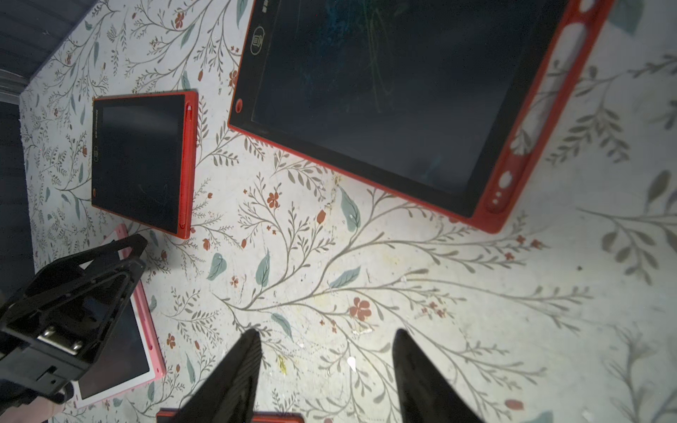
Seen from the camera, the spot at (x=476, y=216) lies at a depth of 13.2 cm.
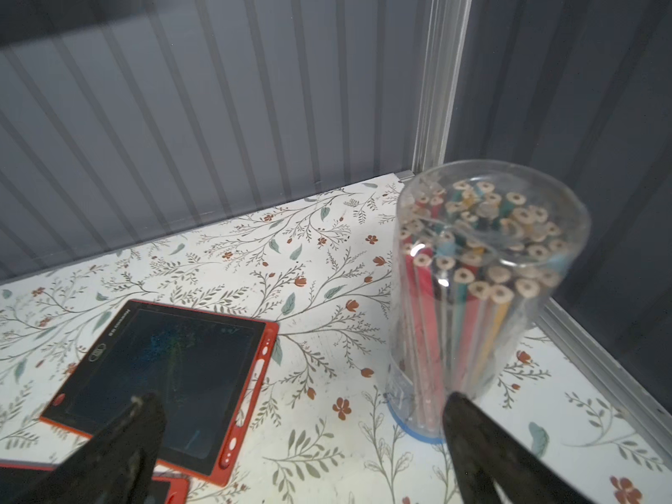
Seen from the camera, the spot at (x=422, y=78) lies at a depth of 44.2 cm.
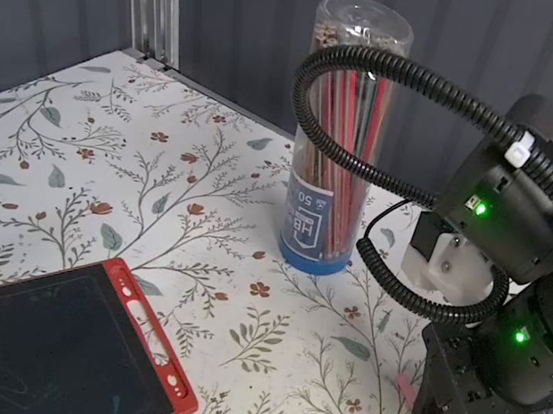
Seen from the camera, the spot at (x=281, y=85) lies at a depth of 68.8 cm.
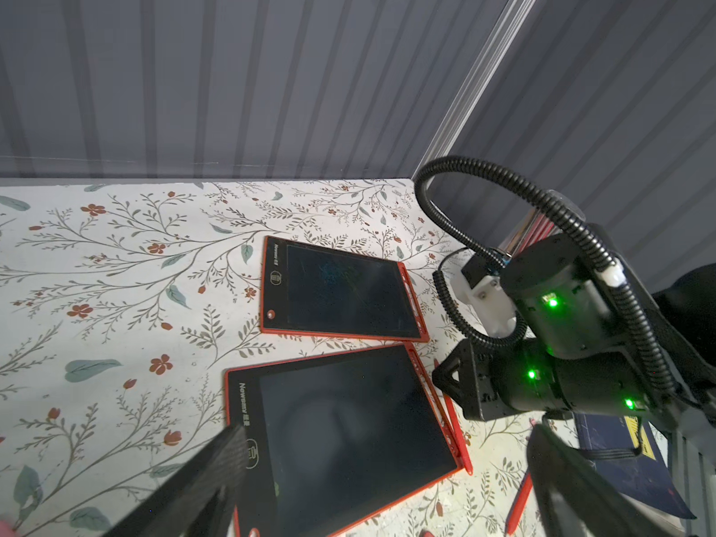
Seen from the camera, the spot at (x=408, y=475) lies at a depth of 28.6 cm.
